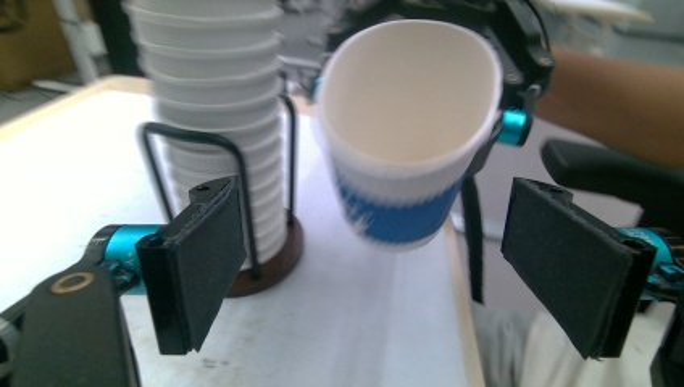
Prompt: Where along the depth axis is the surface at x=49, y=91, counting from the camera (cm)? Roughly is fine. Just the number.
Response: 196

Prompt: Identify whichever of the surface at x=145, y=105 and the surface at x=166, y=37 lies farther from the camera.
Response: surface at x=145, y=105

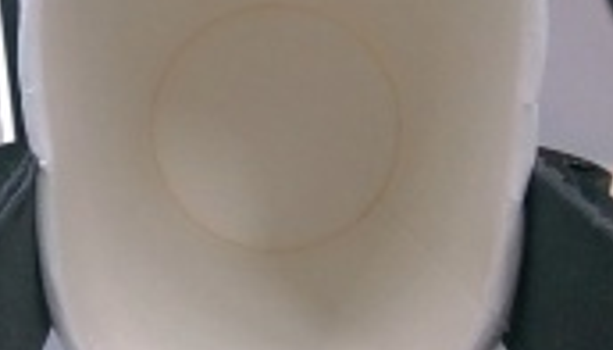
Prompt: Where along the depth axis is the surface at x=347, y=112, counting from the camera (cm)? Roughly is fine. Just the number.
Response: 13

Prompt: Identify whichever of the surface at x=554, y=294 and the cup at pixel x=276, y=98 lies farther from the camera.
Response: cup at pixel x=276, y=98

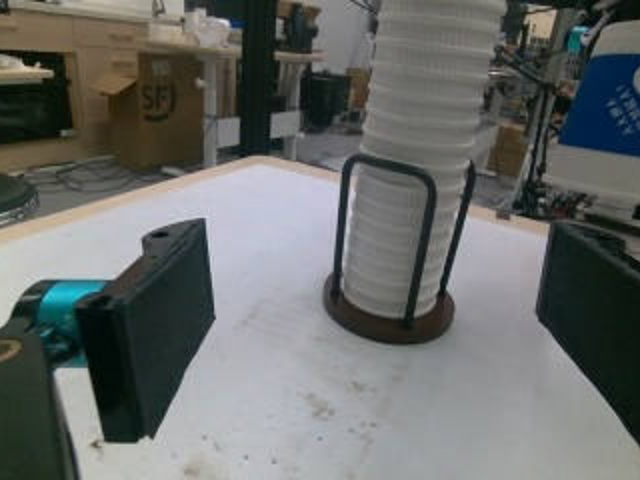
Prompt: Where along the depth axis is the dark round holder at pixel x=391, y=317, counting from the camera (cm)? Roughly is fine. Just the number.
Response: 32

Prompt: Identify whichever of the cardboard box at pixel x=151, y=109 and the surface at x=137, y=309 lies farther from the camera.
Response: cardboard box at pixel x=151, y=109

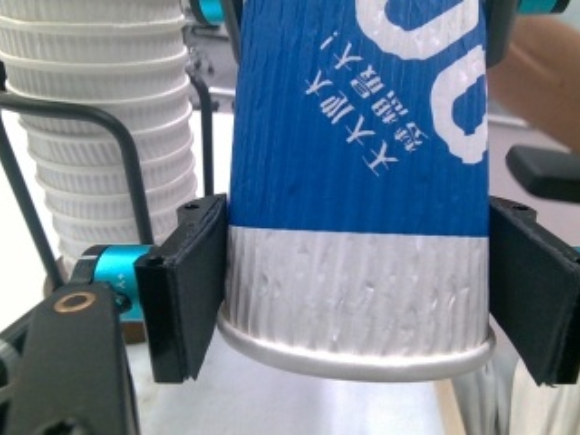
Prompt: Where along the depth axis is the cup at pixel x=357, y=182, counting from the camera (cm)? Roughly is fine. Just the number.
Response: 7

Prompt: Identify whichever of the surface at x=26, y=301 and the surface at x=377, y=341 lies farther from the camera.
Response: surface at x=26, y=301

